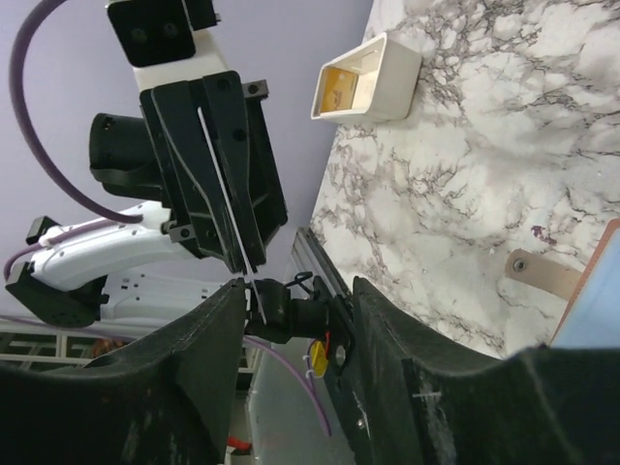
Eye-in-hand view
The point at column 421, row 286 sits 42 cm from the camera.
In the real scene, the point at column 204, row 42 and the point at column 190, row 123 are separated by 6 cm, point to point.
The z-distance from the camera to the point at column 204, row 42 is 23 cm.
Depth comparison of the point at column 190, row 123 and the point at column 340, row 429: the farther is the point at column 340, row 429.
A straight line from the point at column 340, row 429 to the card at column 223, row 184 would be 46 cm long.
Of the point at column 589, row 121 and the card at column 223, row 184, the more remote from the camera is the point at column 589, row 121.
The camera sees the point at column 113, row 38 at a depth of 64 cm.
